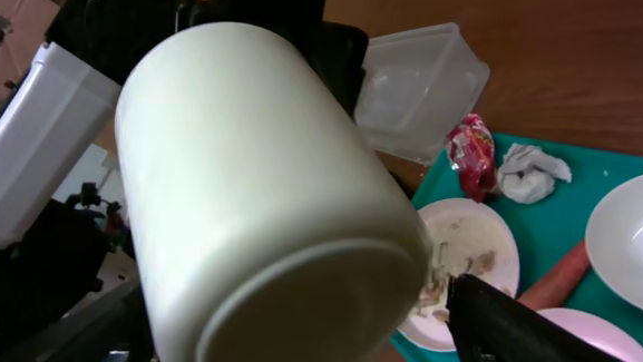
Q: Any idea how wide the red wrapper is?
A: 53 millimetres
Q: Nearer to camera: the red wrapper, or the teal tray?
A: the teal tray
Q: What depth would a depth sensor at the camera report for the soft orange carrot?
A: 332 millimetres
